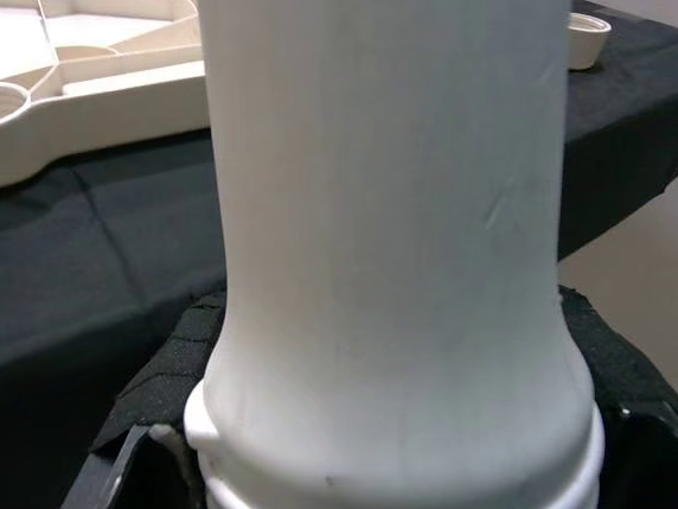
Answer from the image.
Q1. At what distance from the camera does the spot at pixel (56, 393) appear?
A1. roughly 17.8cm

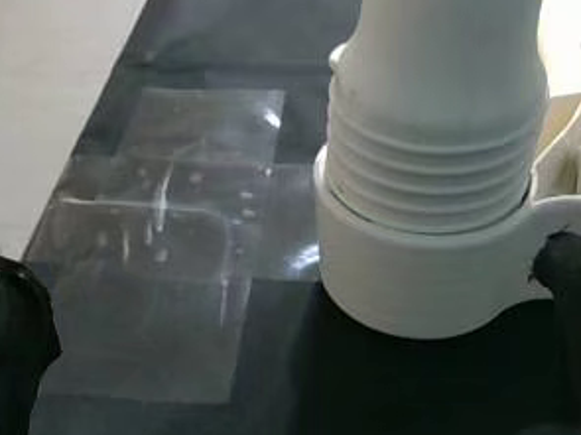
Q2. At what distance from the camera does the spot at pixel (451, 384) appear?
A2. roughly 19.2cm

